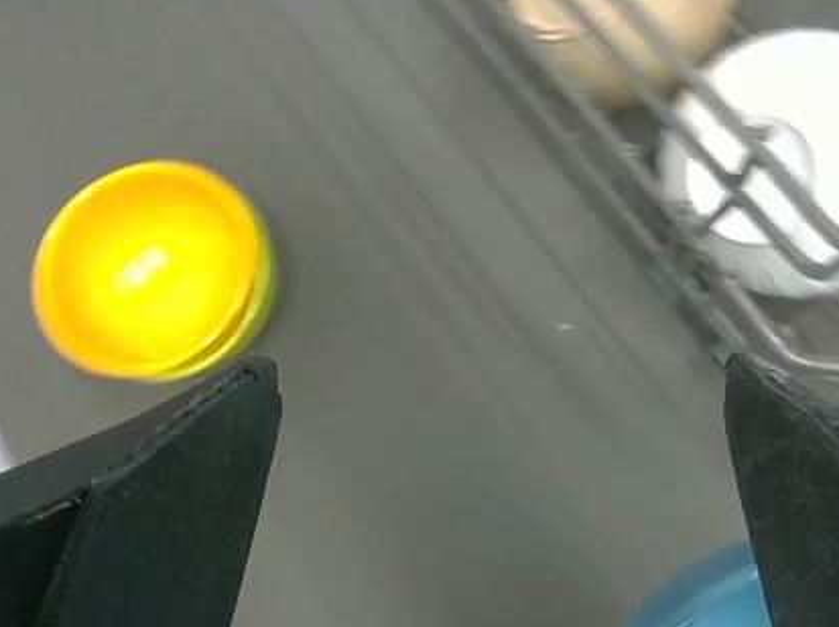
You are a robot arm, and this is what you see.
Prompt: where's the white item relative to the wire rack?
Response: behind the rack's bars, inside it

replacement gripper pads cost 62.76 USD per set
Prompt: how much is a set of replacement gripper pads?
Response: 62.76 USD

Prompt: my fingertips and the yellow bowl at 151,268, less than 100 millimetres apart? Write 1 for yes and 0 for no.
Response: 0

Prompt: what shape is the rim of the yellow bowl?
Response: round

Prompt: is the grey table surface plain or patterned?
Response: mostly plain

